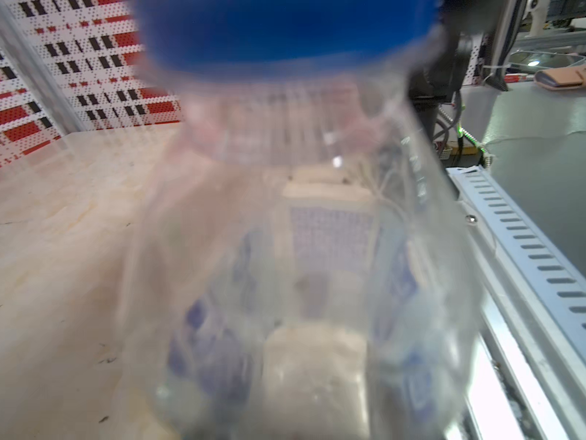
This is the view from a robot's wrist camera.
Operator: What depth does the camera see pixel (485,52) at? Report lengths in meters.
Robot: ~0.490 m.
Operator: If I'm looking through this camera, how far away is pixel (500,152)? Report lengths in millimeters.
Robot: ~303 mm.
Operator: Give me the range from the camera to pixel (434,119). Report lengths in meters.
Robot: ~0.247 m.
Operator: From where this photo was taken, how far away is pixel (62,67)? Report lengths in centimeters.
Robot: ~62.5 cm.
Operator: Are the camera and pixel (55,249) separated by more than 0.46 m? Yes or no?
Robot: No.
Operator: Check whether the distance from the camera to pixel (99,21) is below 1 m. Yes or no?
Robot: Yes.
